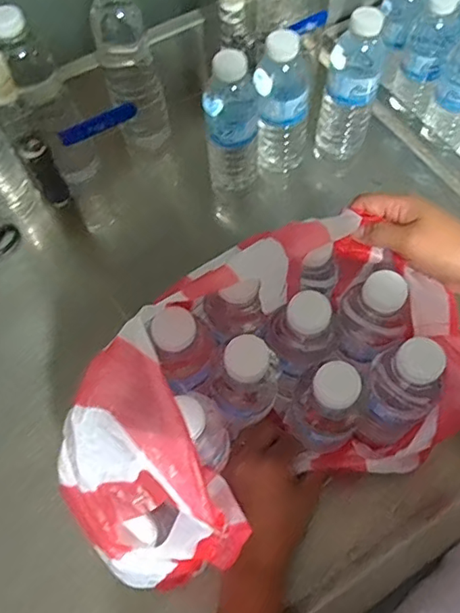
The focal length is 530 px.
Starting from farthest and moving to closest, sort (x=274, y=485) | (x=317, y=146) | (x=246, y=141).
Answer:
(x=317, y=146), (x=246, y=141), (x=274, y=485)

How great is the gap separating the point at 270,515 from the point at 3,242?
428 millimetres

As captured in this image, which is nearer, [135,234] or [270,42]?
[270,42]

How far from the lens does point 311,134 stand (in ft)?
2.098

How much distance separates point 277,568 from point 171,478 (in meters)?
0.195

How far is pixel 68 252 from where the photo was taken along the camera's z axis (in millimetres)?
702

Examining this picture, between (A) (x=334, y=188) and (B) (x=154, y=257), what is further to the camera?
(B) (x=154, y=257)

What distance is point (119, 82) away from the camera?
0.584 metres

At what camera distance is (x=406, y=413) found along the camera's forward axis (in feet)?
1.318

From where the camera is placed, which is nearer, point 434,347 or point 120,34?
point 434,347

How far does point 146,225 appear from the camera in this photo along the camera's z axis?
2.415ft

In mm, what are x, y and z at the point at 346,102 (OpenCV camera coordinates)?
(127, -222, 567)

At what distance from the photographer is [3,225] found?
61.9 cm

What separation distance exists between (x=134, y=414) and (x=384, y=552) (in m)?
0.297

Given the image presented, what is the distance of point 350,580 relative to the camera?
0.452 m

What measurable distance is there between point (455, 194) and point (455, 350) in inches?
12.75

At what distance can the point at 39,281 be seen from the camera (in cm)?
68.8

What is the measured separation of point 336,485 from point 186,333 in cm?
22.2

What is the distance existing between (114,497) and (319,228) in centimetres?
23.8

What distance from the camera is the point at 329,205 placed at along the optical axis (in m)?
0.671

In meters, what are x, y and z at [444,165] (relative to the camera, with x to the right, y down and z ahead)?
(0.266, -0.175, 0.643)

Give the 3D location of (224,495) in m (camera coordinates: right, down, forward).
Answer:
(-0.004, 0.125, 0.351)

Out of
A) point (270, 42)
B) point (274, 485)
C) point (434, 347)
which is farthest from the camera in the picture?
point (270, 42)
